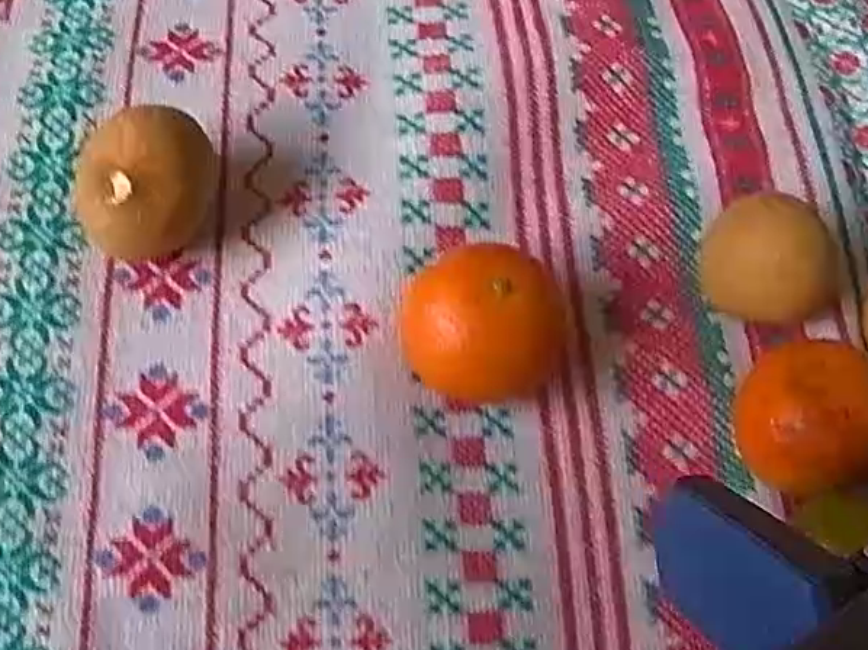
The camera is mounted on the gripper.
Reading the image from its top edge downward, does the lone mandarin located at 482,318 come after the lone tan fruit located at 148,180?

Yes.

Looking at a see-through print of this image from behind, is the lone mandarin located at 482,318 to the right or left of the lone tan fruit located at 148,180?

Left.

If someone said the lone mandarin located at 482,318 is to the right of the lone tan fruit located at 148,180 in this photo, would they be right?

Yes.

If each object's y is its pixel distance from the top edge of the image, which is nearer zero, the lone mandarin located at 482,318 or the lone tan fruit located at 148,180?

The lone tan fruit.

